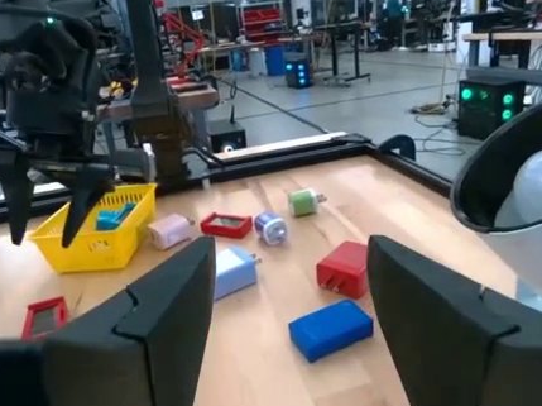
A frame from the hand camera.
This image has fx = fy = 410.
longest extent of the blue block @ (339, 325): 63 millimetres
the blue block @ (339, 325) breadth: 35 millimetres
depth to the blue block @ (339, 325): 331 millimetres
